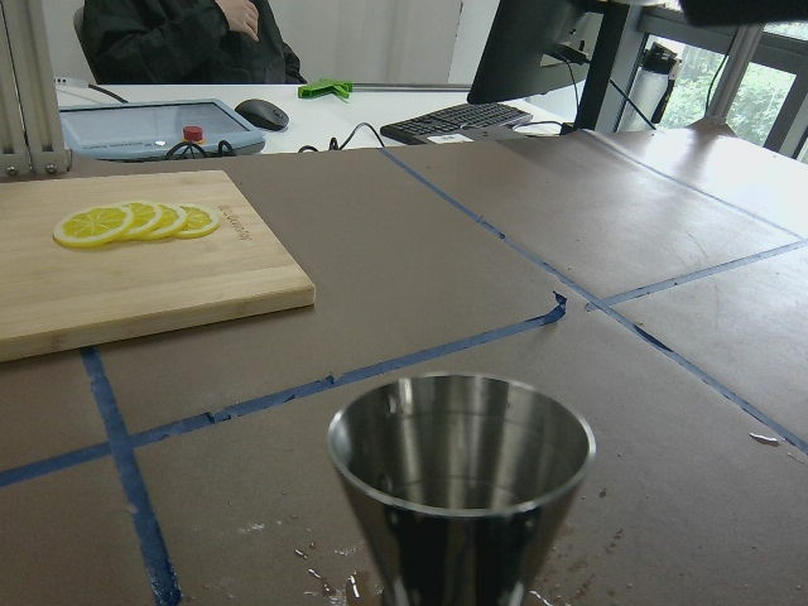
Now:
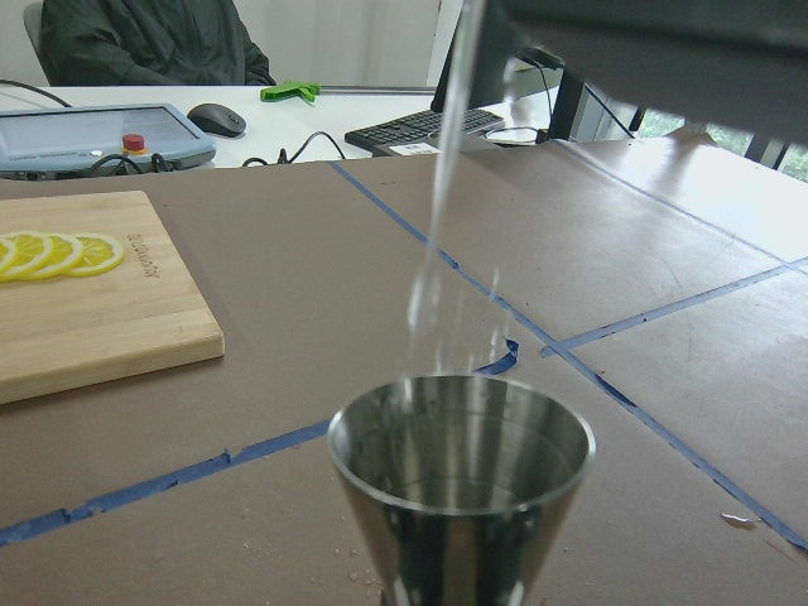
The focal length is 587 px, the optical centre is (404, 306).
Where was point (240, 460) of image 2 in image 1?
[342, 382]
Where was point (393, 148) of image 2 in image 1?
[430, 138]
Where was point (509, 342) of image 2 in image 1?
[558, 297]
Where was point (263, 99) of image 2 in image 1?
[300, 95]
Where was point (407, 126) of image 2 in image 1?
[438, 120]
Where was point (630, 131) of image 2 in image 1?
[652, 123]
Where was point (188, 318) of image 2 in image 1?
[283, 272]
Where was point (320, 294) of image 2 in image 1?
[387, 258]
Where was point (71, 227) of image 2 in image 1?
[170, 199]
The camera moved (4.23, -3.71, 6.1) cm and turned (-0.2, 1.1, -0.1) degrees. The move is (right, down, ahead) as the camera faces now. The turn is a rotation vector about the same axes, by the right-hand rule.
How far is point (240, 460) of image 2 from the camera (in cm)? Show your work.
In image 1: (342, 382)
Lens distortion: small
With the camera's turn undone = (342, 382) rotated by (0.2, -1.1, 0.1) degrees = (330, 380)
Shift in x = 330 - 240 = 90 px
Pixels from centre = 330 - 404 = -74 px
Depth = (focal length × move right - pixels from centre × move ahead) / shift = (587 × 4.23 - (-74) × 6.1) / 90 = (2483.01 - (-451.4)) / 90 = 2934.41 / 90 = 32.6 cm
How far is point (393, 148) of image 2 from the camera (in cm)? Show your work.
In image 1: (430, 138)
Lens distortion: small
With the camera's turn undone = (430, 138) rotated by (0.2, -1.1, 0.1) degrees = (419, 136)
Shift in x = 419 - 393 = 26 px
Pixels from centre = 419 - 404 = 15 px
Depth = (focal length × move right - pixels from centre × move ahead) / shift = (587 × 4.23 - 15 × 6.1) / 26 = (2483.01 - 91.5) / 26 = 2391.51 / 26 = 92.0 cm
